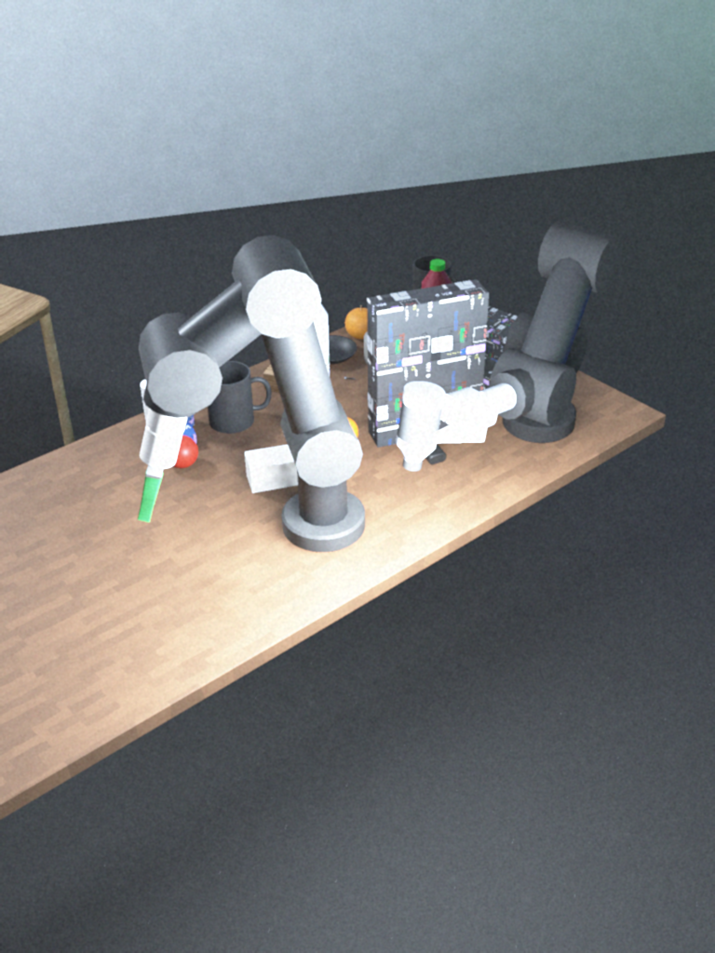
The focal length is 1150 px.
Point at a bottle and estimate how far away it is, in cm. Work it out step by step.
Location: (419, 422)
Edge pixels: (411, 470), (426, 381)
Size in the image = √((426 − 411)² + (470 − 381)²) = 90 px
Actual size ≈ 14.2 cm
Distance from the camera = focal length × actual size / size in the image = 1150 × 14.2 / 90 = 181.4 cm
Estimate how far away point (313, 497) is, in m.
1.855
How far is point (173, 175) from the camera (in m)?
4.380
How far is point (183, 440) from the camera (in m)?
2.054
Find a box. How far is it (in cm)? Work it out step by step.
Location: (270, 468)
Edge pixels: (267, 448), (274, 489)
Size in the image = √((274 − 267)² + (489 − 448)²) = 42 px
Actual size ≈ 7.4 cm
Distance from the camera = focal length × actual size / size in the image = 1150 × 7.4 / 42 = 202.6 cm
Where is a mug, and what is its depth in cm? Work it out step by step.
Location: (236, 399)
Edge pixels: (229, 433), (249, 369)
Size in the image = √((249 − 229)² + (433 − 369)²) = 67 px
Actual size ≈ 12.5 cm
Distance from the camera = focal length × actual size / size in the image = 1150 × 12.5 / 67 = 214.6 cm
